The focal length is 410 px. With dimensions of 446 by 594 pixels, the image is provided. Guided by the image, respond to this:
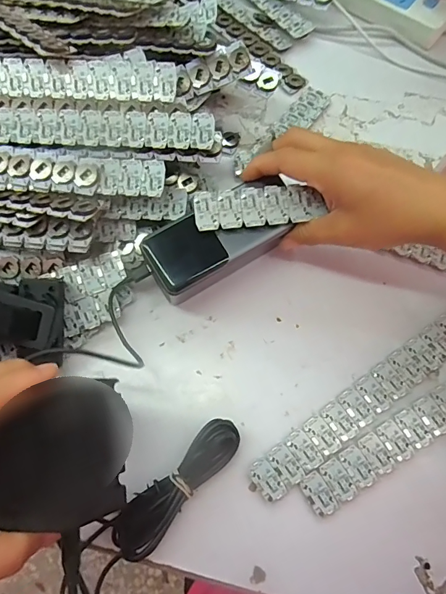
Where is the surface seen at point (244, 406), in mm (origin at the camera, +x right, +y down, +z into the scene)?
(18, 89, 335)

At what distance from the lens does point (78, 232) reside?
0.322m

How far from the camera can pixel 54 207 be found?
318 mm

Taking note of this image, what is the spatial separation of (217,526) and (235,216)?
0.766ft

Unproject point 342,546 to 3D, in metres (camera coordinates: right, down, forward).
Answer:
(0.087, 0.181, 0.298)

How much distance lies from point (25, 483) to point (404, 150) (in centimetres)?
43.1

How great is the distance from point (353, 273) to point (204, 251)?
0.456 feet

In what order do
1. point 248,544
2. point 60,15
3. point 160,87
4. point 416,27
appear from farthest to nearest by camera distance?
point 416,27
point 60,15
point 160,87
point 248,544

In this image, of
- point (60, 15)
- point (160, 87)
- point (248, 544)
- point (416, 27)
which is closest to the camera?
point (248, 544)

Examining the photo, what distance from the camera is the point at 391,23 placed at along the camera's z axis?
45.0 centimetres

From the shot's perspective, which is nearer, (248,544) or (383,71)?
(248,544)

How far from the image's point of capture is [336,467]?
12.33 inches

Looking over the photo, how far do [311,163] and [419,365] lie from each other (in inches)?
7.34

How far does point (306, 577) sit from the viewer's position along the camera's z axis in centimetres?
29.2

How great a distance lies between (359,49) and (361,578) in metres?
0.496

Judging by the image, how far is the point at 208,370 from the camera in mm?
343

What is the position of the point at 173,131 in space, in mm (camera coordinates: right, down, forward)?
(-39, -131, 325)

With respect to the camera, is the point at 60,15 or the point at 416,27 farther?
the point at 416,27

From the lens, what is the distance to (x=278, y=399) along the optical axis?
1.104ft

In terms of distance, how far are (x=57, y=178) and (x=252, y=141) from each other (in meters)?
0.199

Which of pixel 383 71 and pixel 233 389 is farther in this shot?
pixel 383 71

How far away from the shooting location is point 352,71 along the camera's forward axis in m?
0.441

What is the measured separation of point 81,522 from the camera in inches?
9.07
